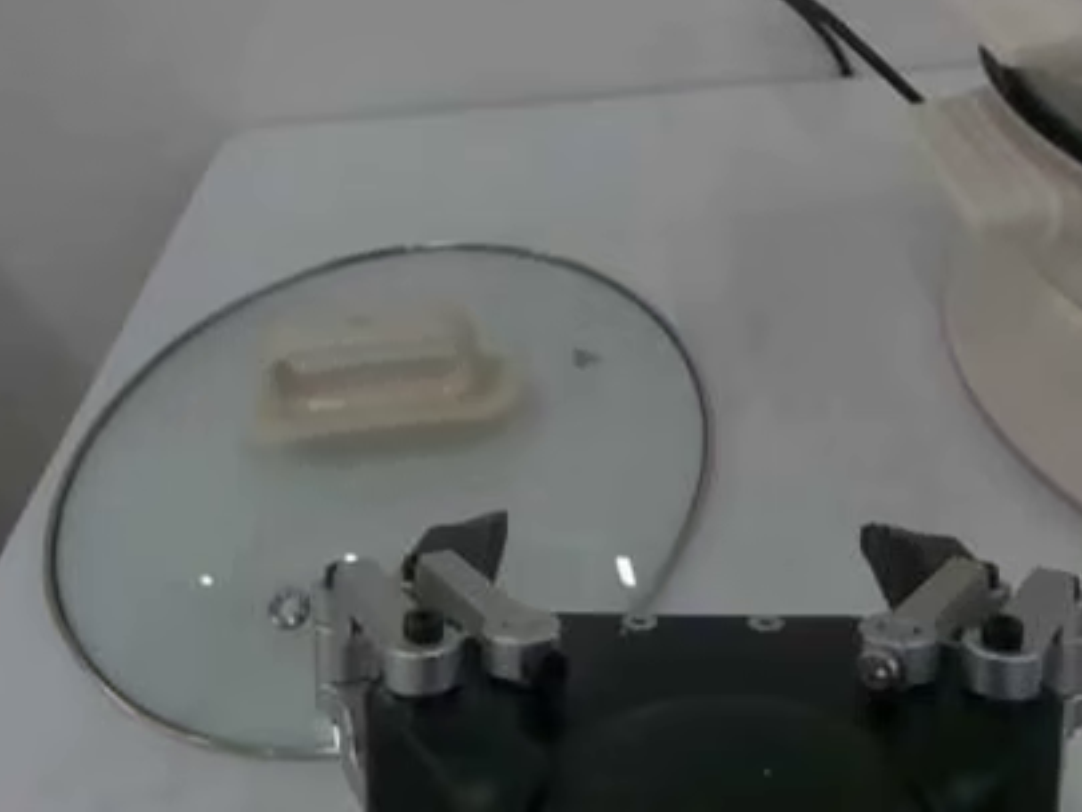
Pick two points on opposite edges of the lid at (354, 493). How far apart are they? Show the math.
True size ≈ 28.4 cm
Opposite edges: (63, 626), (680, 345)
Size in the image = √((680 - 63)² + (626 - 345)²) = 678 px
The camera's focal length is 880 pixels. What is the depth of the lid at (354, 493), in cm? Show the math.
Depth = focal length × true size / size in the image = 880 × 28.4 / 678 = 36.9 cm
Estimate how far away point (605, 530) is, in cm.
36.1
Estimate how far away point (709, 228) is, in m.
0.527
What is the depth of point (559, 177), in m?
0.574
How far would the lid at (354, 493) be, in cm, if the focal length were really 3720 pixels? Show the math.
Depth = focal length × true size / size in the image = 3720 × 28.4 / 678 = 155.8 cm
